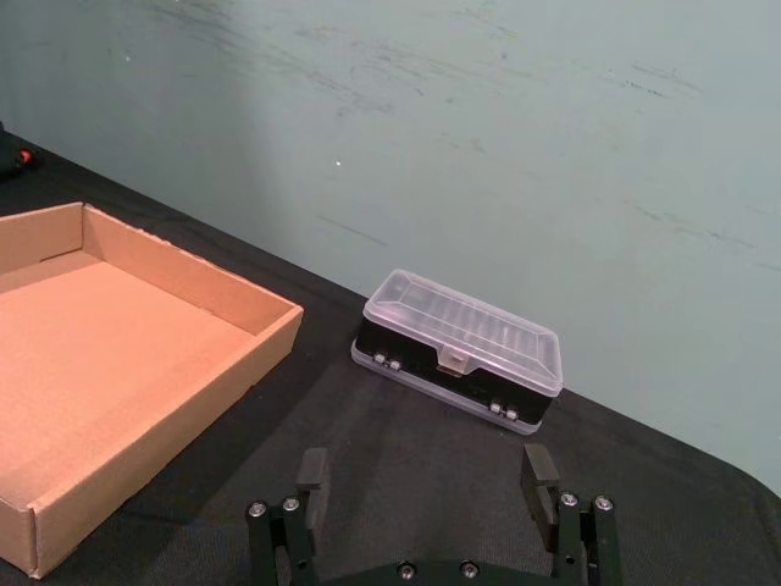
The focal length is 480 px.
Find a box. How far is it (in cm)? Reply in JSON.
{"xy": [457, 348], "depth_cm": 34.6}
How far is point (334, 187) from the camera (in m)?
0.72
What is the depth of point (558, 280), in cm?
65.9
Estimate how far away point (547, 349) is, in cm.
38.7
